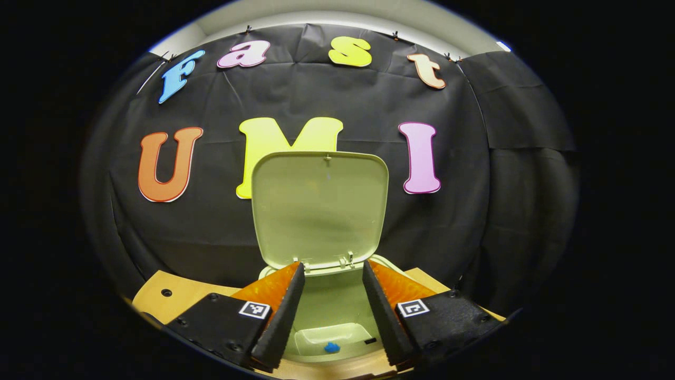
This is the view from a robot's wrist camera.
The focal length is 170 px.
Out of the surface at (216, 170) and the surface at (335, 102), which is closer in? Answer in a sentence.
Comparing the surface at (216, 170) with the surface at (335, 102), the nearer to the camera is the surface at (216, 170).

Is the camera more than 300 mm away from the surface at (219, 162)? (yes/no)
yes

Along the viewing direction, how far away is the surface at (235, 105)? Answer in a sentence.
From the viewpoint of this photo, the surface at (235, 105) is 411 mm away.

What's the z-distance of the surface at (257, 91) from the camera? Answer in a sentence.
From the viewpoint of this photo, the surface at (257, 91) is 433 mm away.

i need the depth for the surface at (208, 132)
Answer in a sentence.
The camera's distance to the surface at (208, 132) comes out to 386 mm.

What depth does the camera see the surface at (203, 135) at? Answer in a sentence.
The surface at (203, 135) appears at a camera distance of 380 mm.

